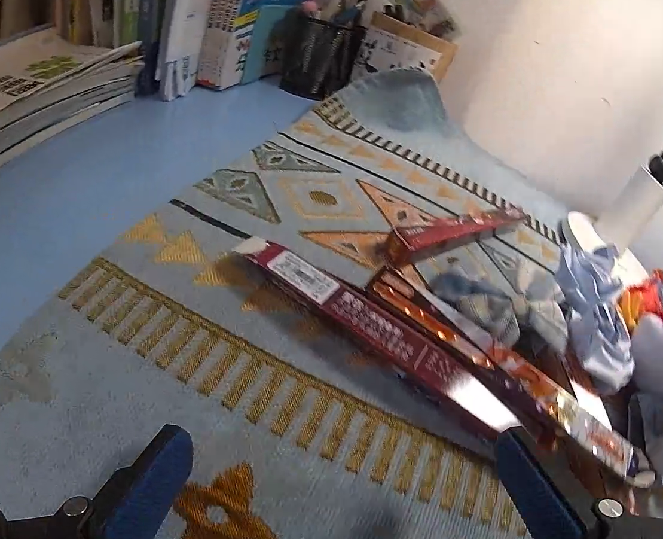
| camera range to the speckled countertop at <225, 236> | Can't see any speckled countertop. |
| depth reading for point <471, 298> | 7.5 in. |
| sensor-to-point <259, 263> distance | 6.9 in. |
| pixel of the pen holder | <320, 58> |
